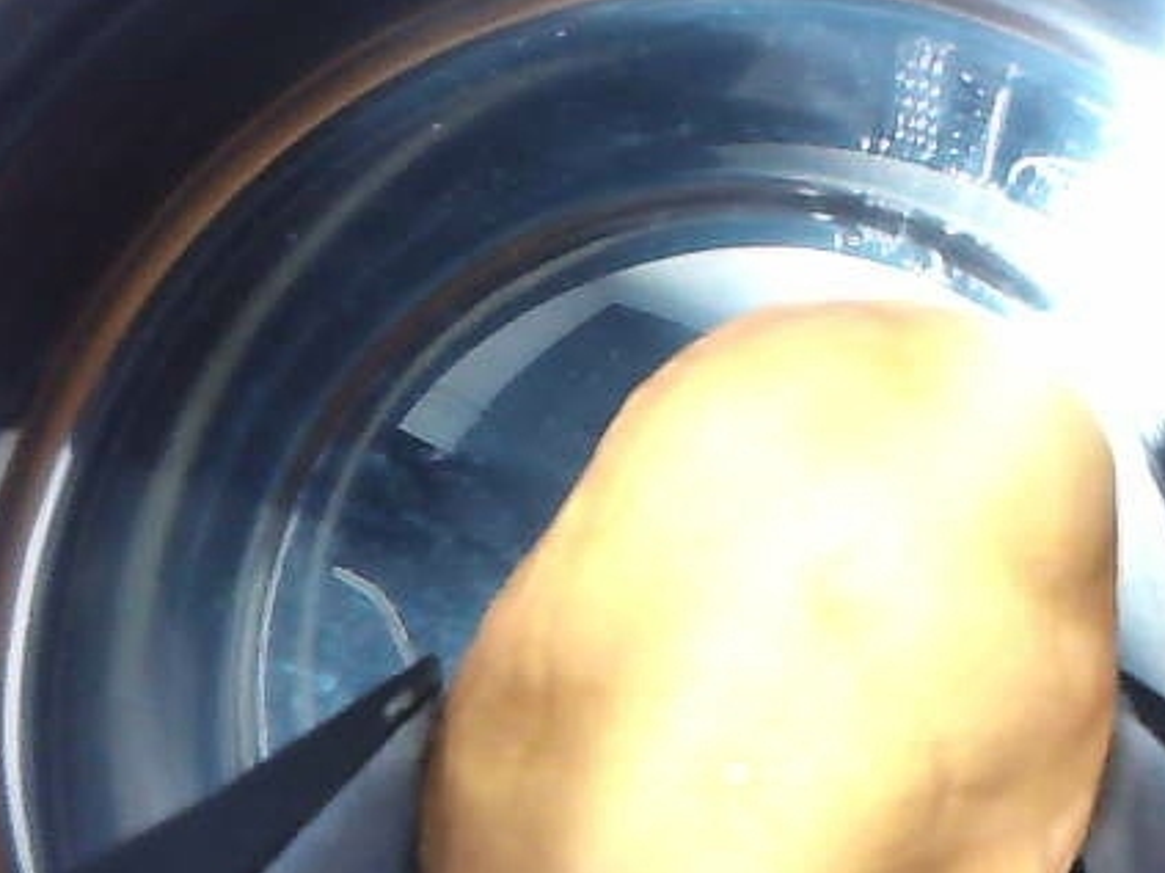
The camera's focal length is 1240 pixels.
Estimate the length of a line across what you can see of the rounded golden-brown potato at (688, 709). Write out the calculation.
Actual size ≈ 5.9 cm
Opposite edges: (444, 709), (1114, 709)
Size in the image = 1114 − 444 = 670 px
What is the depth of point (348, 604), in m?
0.18
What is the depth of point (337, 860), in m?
0.10
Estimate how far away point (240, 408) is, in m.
0.16
